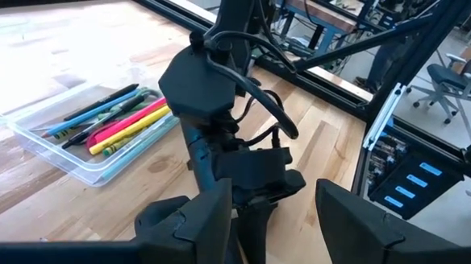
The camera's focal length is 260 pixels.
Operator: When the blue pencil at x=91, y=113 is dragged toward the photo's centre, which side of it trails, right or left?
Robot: left
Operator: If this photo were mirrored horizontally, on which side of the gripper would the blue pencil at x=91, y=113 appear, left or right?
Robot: right
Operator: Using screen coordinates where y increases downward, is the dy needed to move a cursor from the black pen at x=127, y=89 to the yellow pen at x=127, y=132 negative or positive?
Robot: positive
